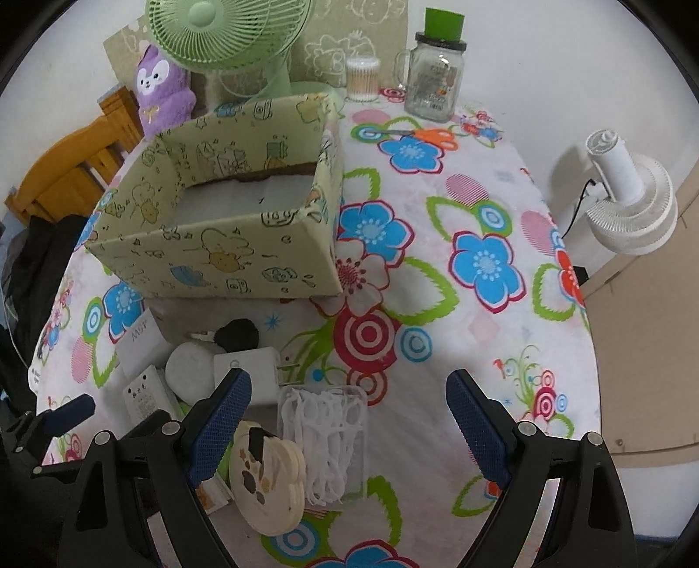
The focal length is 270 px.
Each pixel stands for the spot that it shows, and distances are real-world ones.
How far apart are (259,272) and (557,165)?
2.524 feet

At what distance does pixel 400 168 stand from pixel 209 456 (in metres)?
0.306

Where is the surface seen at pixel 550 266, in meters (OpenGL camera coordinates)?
(0.212, 0.034, -0.222)

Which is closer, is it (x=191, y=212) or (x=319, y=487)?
(x=319, y=487)

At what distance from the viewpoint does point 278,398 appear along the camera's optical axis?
164 mm

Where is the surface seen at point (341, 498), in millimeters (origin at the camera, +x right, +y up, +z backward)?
(-4, -137, -149)

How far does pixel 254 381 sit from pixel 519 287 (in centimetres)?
23.6

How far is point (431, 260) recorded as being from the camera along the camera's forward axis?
0.226m

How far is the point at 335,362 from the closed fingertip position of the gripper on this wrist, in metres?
0.065

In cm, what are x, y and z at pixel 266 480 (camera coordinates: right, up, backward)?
(-4.8, -10.8, -12.9)

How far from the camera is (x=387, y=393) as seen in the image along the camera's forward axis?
183mm

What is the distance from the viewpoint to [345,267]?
225mm

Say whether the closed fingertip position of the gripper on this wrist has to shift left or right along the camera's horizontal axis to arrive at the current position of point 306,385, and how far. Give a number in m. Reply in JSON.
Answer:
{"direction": "left", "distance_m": 0.031}

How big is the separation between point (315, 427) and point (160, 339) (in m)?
0.141

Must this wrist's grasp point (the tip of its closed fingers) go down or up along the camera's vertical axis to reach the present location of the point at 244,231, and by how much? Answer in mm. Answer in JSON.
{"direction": "up", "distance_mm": 71}

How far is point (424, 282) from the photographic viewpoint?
8.55 inches

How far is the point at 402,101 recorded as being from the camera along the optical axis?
357mm

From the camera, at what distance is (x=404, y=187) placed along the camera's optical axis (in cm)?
26.3

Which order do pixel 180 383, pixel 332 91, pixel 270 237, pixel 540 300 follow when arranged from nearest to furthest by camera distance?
pixel 270 237 → pixel 180 383 → pixel 540 300 → pixel 332 91

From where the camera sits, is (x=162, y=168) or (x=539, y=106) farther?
(x=539, y=106)

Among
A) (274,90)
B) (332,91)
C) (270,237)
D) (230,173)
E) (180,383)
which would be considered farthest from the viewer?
(332,91)

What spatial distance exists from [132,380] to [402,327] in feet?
0.756

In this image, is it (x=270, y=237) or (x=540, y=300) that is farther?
(x=540, y=300)

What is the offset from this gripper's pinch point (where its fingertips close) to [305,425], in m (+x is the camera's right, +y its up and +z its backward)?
(-0.028, -0.044, -0.027)

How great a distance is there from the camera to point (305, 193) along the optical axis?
9.97 inches

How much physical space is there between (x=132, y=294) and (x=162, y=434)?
24.1 cm

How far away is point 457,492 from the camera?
148 millimetres
